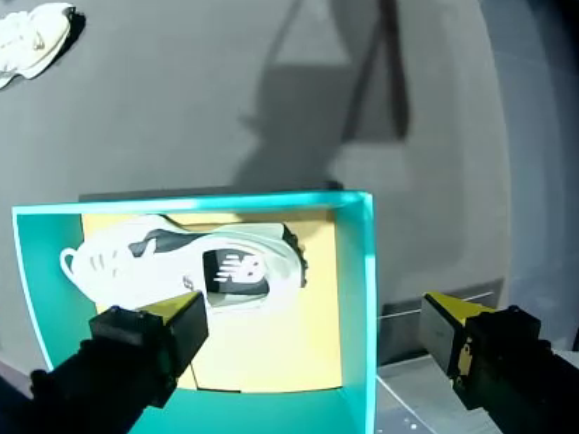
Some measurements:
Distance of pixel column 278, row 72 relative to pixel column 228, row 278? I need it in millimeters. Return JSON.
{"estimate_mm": 257}
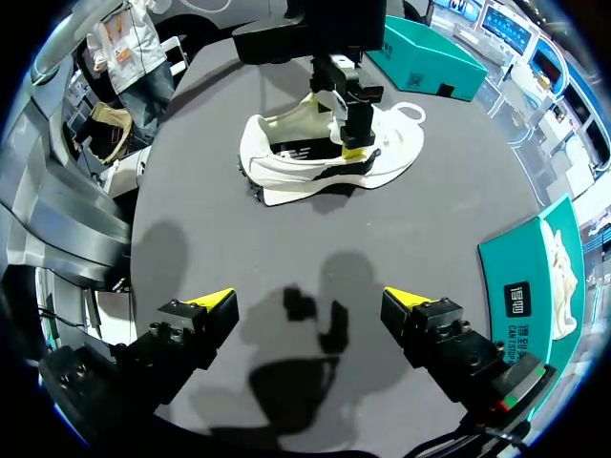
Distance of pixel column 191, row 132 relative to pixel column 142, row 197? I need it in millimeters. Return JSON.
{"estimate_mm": 173}
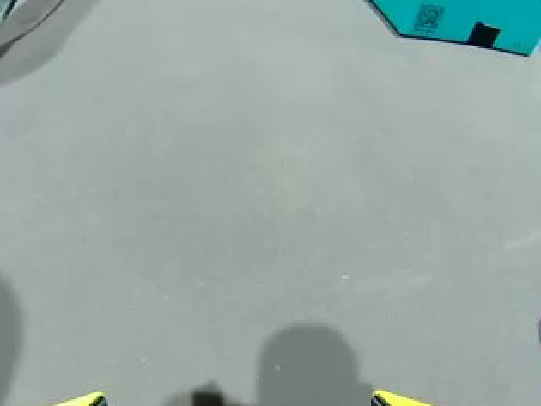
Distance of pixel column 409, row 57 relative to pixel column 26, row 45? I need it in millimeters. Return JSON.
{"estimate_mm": 551}
